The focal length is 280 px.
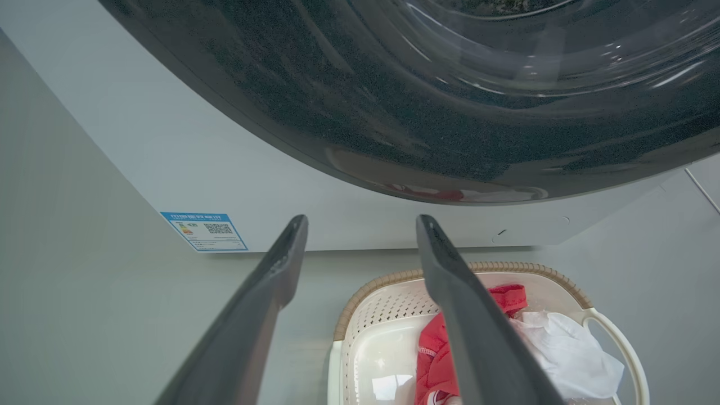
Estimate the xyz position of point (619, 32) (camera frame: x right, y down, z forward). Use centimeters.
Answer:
(18.3, -12.9, 18.4)

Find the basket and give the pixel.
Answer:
(383, 314)

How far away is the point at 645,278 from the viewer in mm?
563

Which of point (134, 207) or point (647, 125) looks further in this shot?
point (134, 207)

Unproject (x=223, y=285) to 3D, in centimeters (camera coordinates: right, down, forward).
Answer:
(-19.3, 10.0, 38.3)

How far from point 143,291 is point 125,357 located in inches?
3.27

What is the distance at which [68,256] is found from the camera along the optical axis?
36.2 centimetres

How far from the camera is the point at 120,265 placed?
1.222 ft

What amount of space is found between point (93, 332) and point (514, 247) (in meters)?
0.672

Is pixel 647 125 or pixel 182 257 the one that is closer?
pixel 647 125

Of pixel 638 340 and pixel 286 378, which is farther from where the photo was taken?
pixel 638 340

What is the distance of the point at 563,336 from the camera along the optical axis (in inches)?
12.03

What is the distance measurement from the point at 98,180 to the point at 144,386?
32.3cm

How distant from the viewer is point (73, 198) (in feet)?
1.314

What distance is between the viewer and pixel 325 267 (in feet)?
1.419

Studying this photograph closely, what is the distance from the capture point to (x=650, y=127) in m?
0.205

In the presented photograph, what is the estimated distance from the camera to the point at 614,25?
0.182 meters

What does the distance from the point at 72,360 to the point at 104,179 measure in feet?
0.873
